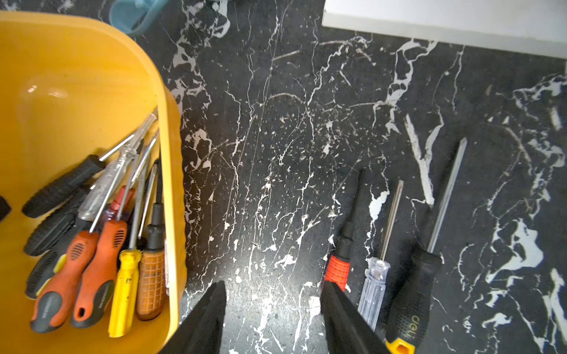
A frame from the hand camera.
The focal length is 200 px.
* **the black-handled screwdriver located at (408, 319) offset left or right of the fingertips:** right: 11 cm
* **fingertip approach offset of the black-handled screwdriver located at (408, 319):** 4 cm
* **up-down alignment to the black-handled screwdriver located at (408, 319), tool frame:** down: 8 cm
